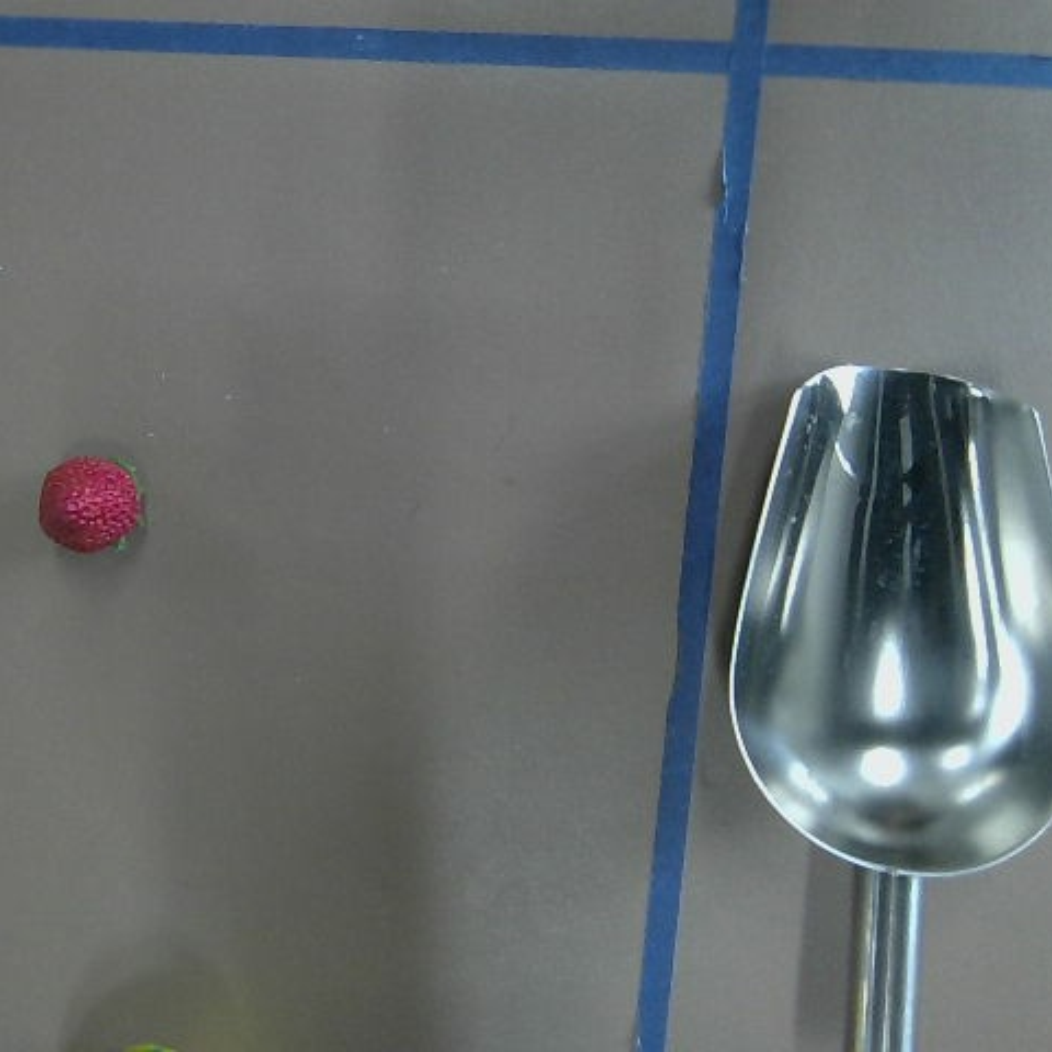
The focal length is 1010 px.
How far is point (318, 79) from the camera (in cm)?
33.0
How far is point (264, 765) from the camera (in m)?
0.343
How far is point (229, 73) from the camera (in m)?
0.332
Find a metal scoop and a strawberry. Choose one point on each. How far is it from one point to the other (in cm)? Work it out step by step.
Metal scoop: pixel (910, 656), depth ≈ 30.1 cm
Strawberry: pixel (90, 502), depth ≈ 32.2 cm
Gap across the image ≈ 25.4 cm
Depth gap = 32.2 - 30.1 = 2.1 cm
Distance = √(gap across the image² + depth gap²) = √(25.4² + 2.1²) = 25.5 cm
